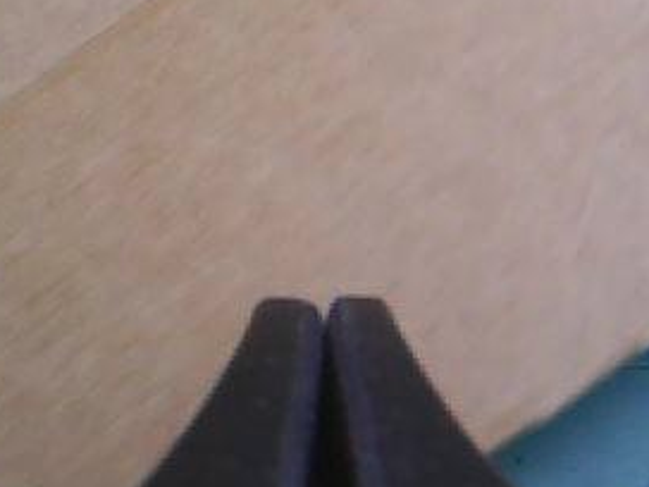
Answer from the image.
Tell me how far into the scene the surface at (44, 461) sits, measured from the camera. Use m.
About 0.222m.

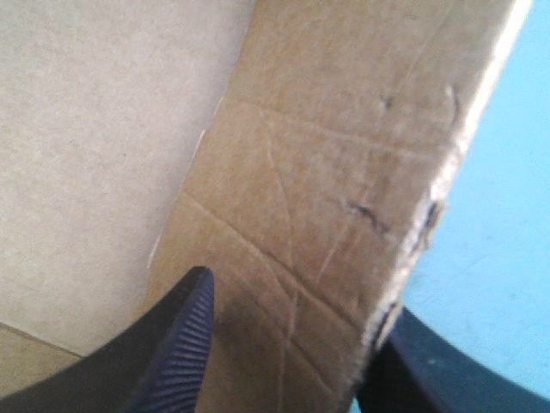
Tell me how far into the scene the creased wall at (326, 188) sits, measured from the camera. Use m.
About 0.106m.

